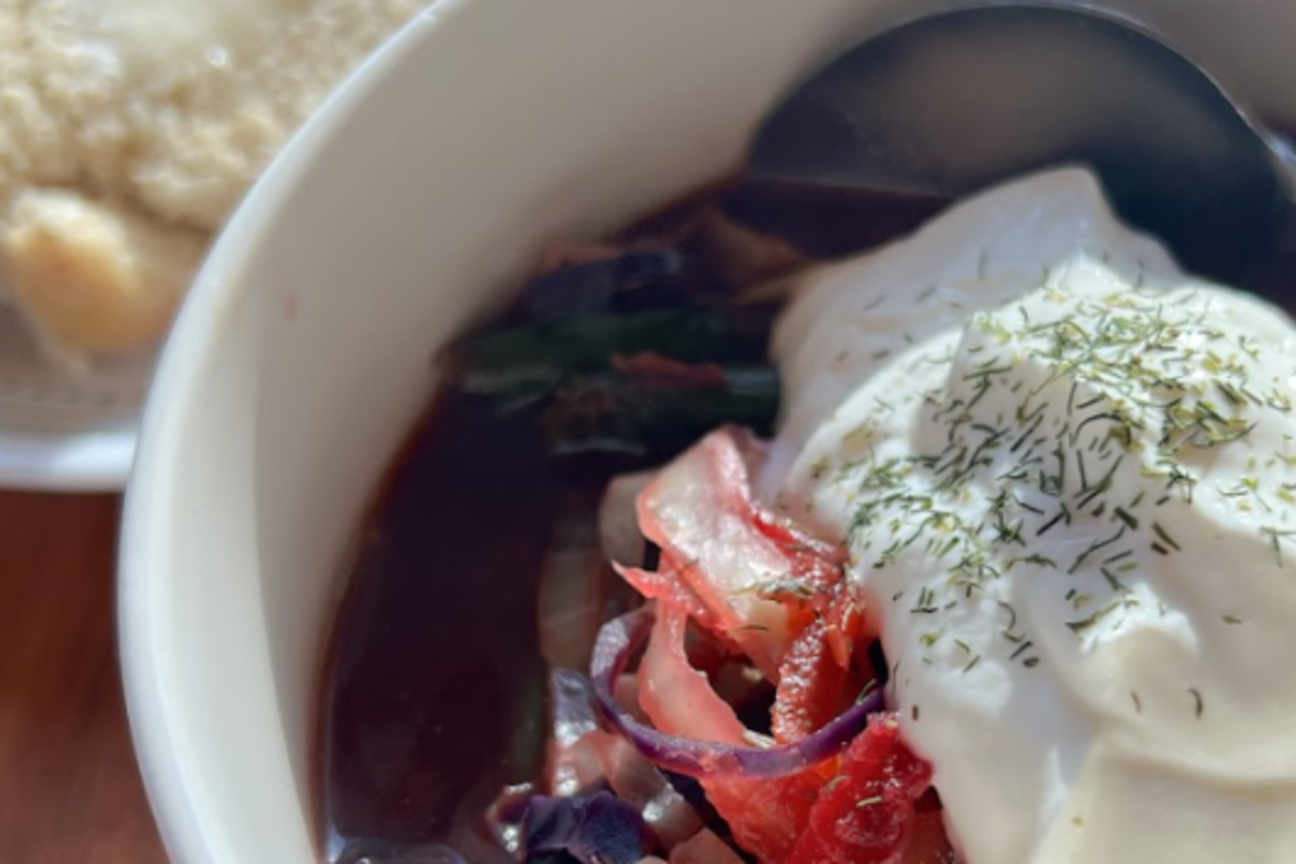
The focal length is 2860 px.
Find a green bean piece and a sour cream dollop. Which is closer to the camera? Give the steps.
Green bean piece: at (586, 347), depth ≈ 30.5 cm
Sour cream dollop: at (1155, 611), depth ≈ 25.3 cm
Comparison: 25.3 < 30.5
Closer to the camera: sour cream dollop
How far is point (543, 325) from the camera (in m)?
0.304
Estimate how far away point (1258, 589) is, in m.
0.252
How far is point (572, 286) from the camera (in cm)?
30.6
